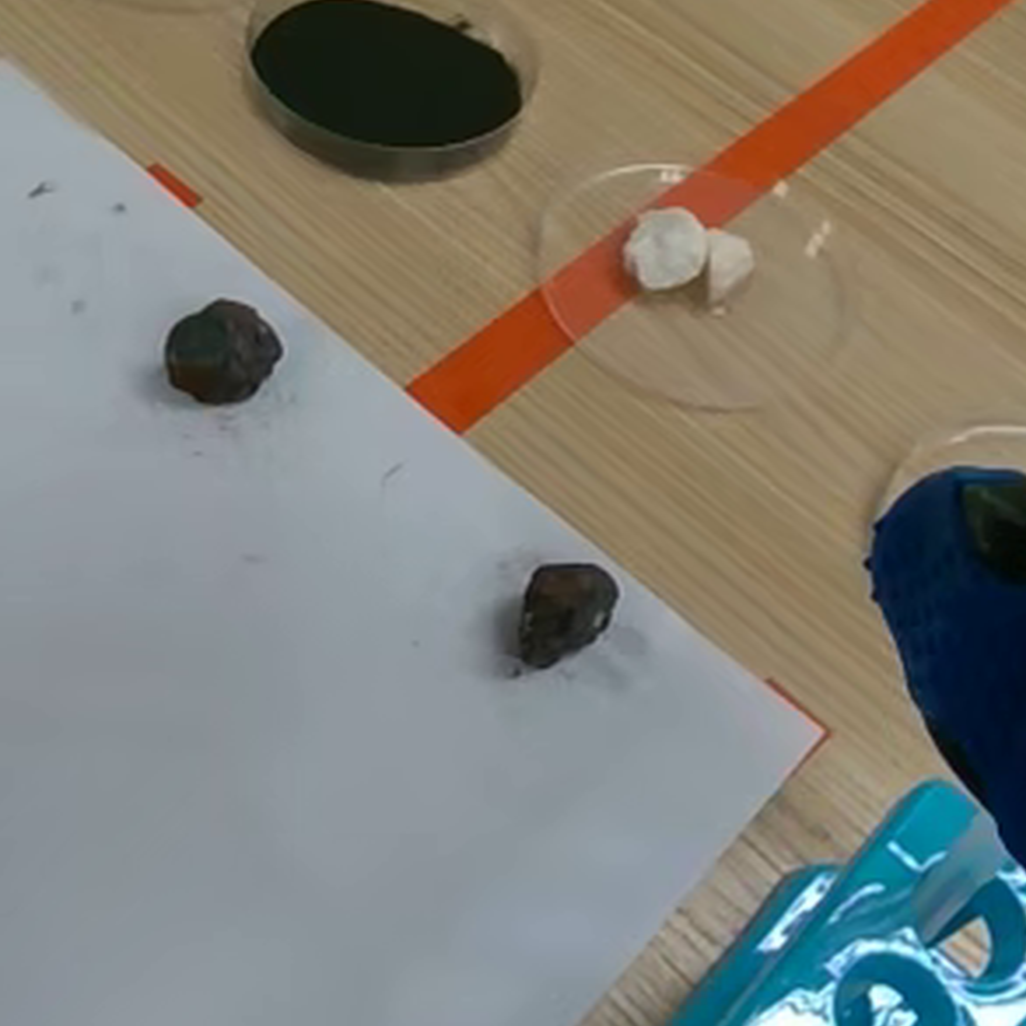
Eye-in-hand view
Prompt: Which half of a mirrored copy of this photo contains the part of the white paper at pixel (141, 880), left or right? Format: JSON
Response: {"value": "right"}

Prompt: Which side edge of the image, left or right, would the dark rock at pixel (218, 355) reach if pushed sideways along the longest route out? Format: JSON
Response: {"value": "right"}

